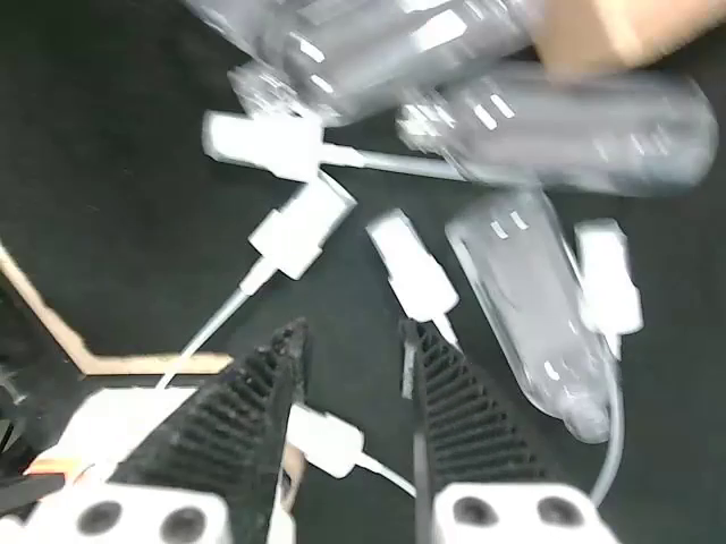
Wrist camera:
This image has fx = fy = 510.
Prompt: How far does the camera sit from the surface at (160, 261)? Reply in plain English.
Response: It's about 0.218 metres away.

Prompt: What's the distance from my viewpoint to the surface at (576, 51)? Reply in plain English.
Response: Close to 0.181 metres.

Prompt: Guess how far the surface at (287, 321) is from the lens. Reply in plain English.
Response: Depth: 0.229 metres.

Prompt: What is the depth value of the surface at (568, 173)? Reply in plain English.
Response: Roughly 0.197 metres.

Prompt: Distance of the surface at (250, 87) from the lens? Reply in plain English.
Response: That's 0.191 metres.

